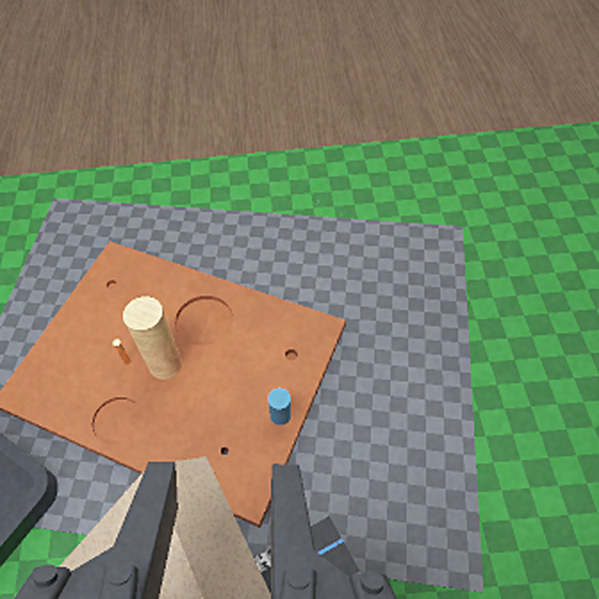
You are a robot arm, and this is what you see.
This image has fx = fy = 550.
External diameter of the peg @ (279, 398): 0.014 m
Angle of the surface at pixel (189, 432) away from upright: 90 deg
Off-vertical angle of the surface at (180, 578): 44 deg
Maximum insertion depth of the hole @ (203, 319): 0.005 m
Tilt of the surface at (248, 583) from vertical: 46 deg
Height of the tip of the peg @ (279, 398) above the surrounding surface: 0.028 m
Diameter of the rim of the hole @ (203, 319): 0.043 m
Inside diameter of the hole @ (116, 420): 0.034 m
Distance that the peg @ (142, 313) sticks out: 0.068 m
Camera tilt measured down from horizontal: 56 deg
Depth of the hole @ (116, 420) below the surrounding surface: 0.003 m
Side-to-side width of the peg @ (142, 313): 0.024 m
